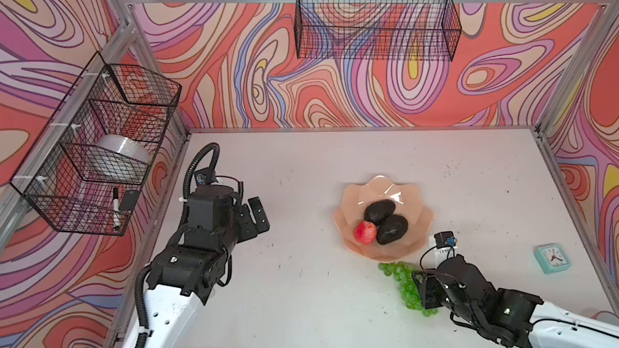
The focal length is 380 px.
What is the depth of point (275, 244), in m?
0.968
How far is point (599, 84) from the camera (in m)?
1.051
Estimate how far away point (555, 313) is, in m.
0.562
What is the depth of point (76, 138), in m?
0.737
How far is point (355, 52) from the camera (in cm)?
108.5
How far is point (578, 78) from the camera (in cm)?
110.5
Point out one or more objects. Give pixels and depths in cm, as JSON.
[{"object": "silver tape roll", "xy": [127, 145], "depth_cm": 75.2}]
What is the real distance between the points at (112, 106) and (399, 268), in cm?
71.0
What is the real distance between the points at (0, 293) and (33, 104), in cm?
32.3
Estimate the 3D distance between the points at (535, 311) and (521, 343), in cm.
5.4
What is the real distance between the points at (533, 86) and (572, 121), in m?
0.157
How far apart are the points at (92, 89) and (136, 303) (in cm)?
52.9
